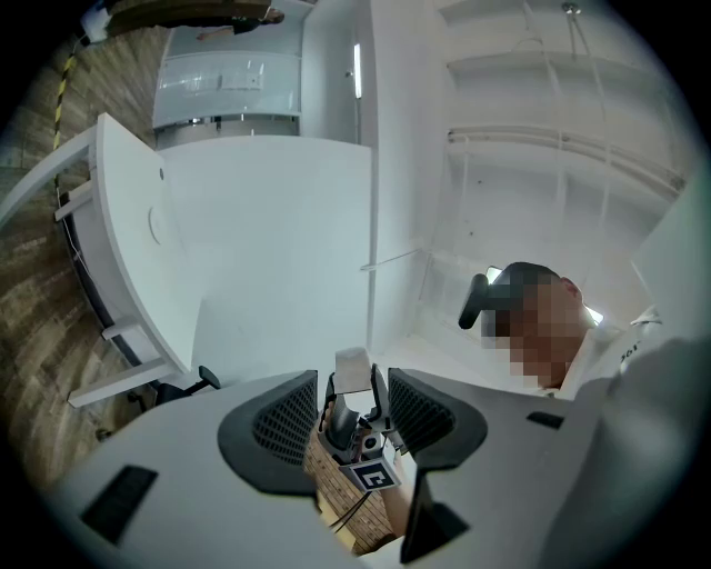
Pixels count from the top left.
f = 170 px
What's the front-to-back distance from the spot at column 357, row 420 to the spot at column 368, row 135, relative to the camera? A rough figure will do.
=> Roughly 0.9 metres.
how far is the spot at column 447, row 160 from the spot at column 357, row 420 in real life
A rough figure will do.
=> Roughly 2.5 metres.
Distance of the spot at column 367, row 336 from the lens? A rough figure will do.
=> Roughly 2.0 metres.
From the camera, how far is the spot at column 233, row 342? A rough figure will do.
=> Roughly 1.0 metres.
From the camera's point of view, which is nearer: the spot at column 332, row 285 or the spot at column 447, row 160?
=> The spot at column 332, row 285.
